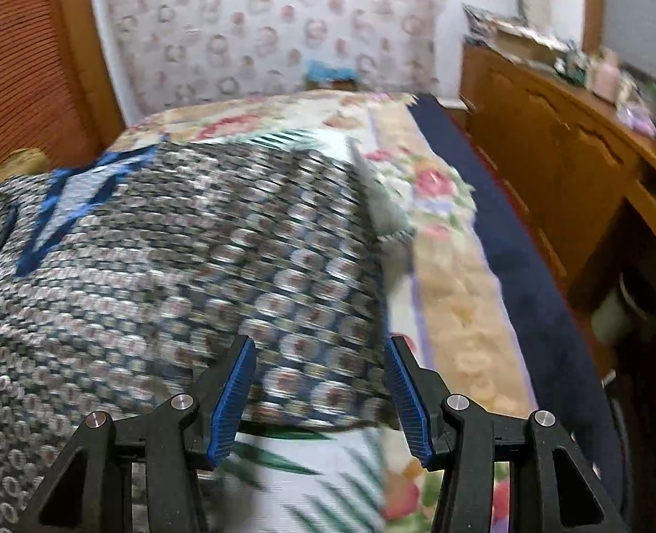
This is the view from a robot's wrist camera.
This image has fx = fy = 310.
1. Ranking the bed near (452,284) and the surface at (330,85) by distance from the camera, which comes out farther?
surface at (330,85)
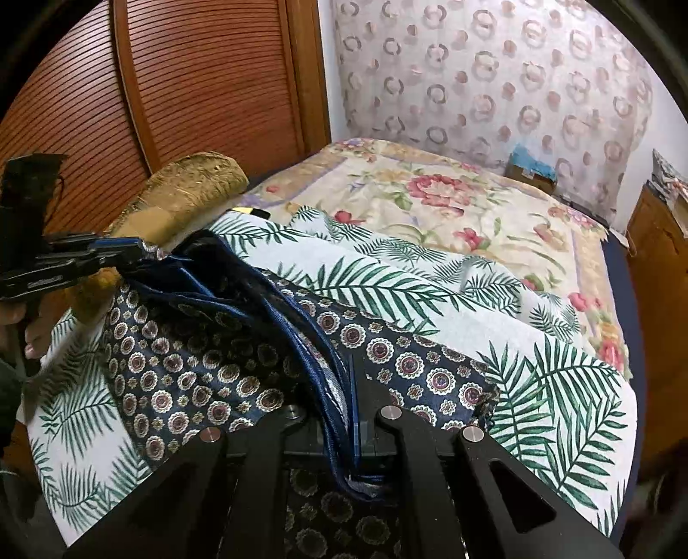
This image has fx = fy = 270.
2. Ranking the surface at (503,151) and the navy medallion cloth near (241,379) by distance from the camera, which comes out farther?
surface at (503,151)
